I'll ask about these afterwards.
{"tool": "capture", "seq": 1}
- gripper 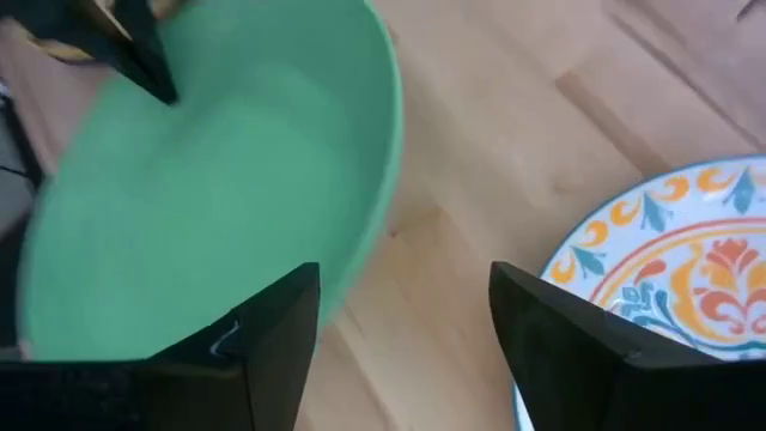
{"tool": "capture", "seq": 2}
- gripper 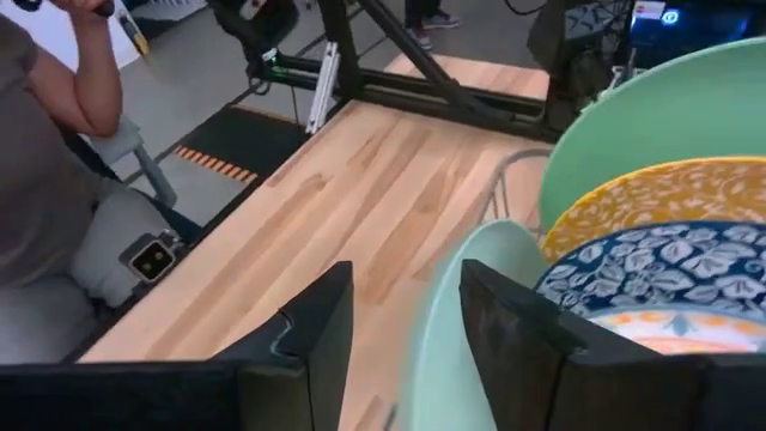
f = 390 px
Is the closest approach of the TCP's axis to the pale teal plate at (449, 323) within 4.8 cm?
no
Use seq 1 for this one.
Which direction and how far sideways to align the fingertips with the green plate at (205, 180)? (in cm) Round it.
left 13
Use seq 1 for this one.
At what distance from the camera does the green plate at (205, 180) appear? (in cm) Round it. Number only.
26
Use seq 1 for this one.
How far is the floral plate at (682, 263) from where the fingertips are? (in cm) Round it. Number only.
14
